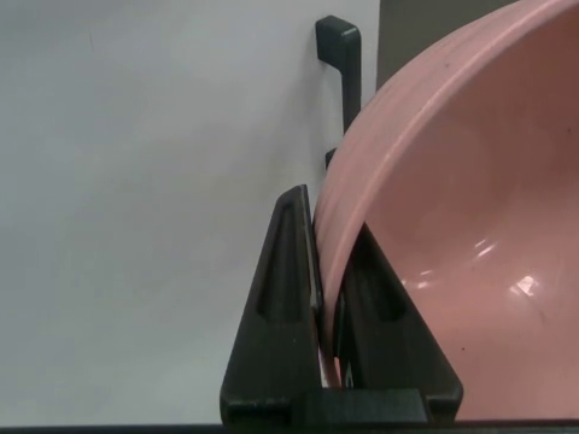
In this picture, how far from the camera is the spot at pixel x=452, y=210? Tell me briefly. The spot at pixel x=452, y=210 lies at roughly 15.3 cm from the camera.
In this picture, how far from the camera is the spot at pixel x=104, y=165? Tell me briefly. The spot at pixel x=104, y=165 lies at roughly 15.8 cm from the camera.
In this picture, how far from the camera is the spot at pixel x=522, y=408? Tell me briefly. The spot at pixel x=522, y=408 lies at roughly 14.3 cm from the camera.
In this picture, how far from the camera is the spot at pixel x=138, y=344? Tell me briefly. The spot at pixel x=138, y=344 lies at roughly 23.4 cm from the camera.
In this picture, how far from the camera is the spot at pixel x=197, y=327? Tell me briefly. The spot at pixel x=197, y=327 lies at roughly 26.0 cm from the camera.
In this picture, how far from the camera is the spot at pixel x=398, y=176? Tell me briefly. The spot at pixel x=398, y=176 lies at roughly 13.8 cm from the camera.
